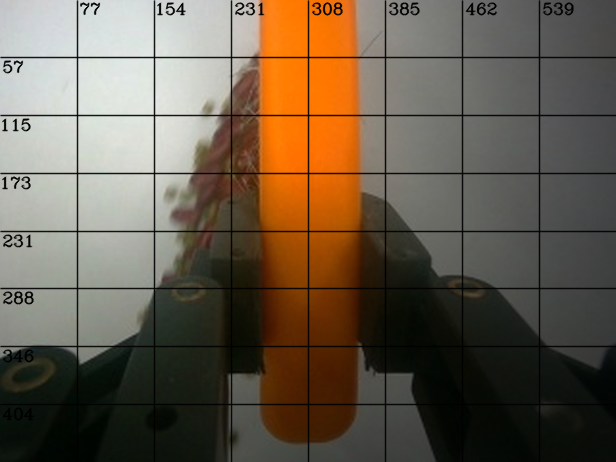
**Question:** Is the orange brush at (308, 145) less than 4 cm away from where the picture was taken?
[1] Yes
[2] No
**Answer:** 2

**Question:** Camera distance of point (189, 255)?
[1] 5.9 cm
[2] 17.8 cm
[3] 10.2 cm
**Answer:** 2

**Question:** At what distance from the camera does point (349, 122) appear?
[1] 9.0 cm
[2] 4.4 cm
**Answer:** 1

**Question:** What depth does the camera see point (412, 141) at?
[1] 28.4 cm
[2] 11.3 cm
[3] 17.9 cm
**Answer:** 3

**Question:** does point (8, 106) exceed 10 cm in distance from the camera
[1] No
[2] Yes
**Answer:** 2

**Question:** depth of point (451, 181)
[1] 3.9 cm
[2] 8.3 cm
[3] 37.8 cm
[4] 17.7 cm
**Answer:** 4

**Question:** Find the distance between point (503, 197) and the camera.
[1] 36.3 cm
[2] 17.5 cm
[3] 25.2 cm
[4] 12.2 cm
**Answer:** 2

